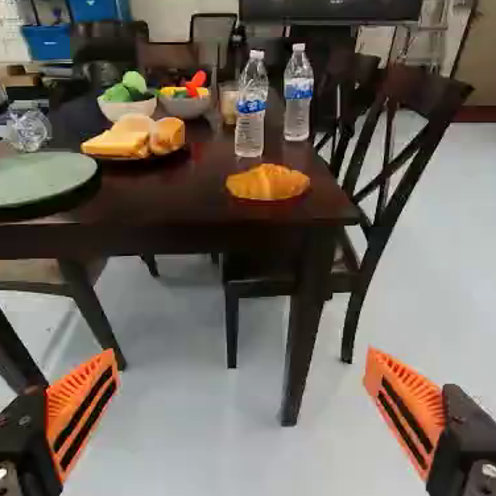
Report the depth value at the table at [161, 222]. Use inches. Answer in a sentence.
In this image, the depth of the table at [161, 222] is roughly 19.2 in.
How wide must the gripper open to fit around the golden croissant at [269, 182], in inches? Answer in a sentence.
The width across the golden croissant at [269, 182] works out to 2.4 in.
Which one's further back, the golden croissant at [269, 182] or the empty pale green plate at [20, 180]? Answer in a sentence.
Measured from the camera, the farther of the golden croissant at [269, 182] and the empty pale green plate at [20, 180] is the empty pale green plate.
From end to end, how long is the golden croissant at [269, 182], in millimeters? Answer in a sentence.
In real life, the golden croissant at [269, 182] is about 145 mm long.
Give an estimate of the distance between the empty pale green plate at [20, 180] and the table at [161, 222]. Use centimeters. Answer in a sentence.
The distance of the empty pale green plate at [20, 180] from the table at [161, 222] is about 32.5 cm.
